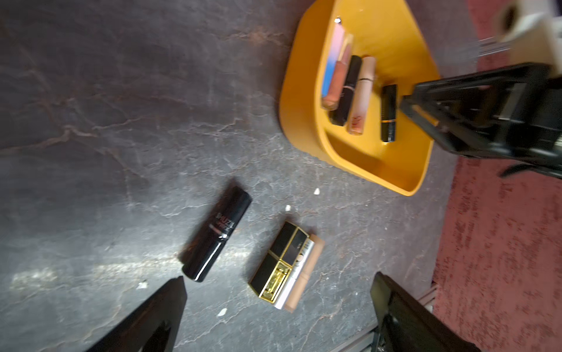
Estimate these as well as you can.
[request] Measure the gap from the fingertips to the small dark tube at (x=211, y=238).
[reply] 86 millimetres
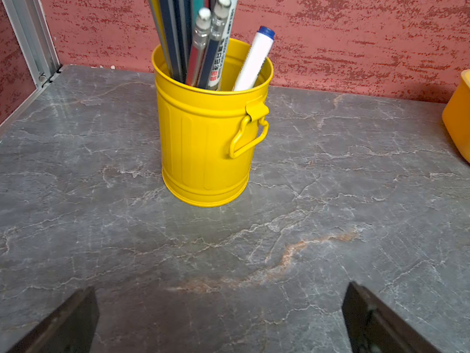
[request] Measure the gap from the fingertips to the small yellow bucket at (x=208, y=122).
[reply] 113 millimetres
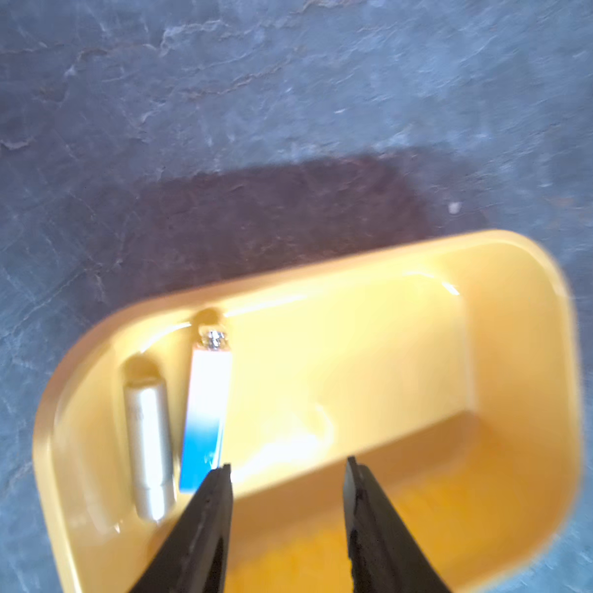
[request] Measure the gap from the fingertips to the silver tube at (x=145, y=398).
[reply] 99 millimetres
